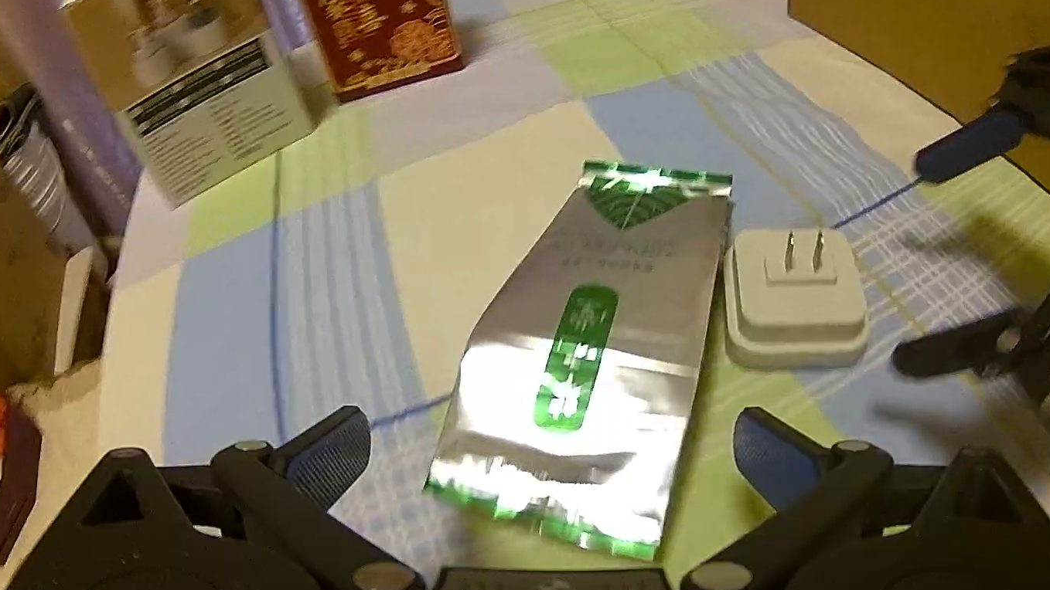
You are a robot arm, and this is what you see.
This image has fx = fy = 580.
Question: How broad is the silver foil pouch (inches)? Return JSON.
Answer: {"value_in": 3.2}

Question: Depth to the silver foil pouch, please. Answer in inches. Return JSON.
Answer: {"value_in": 7.5}

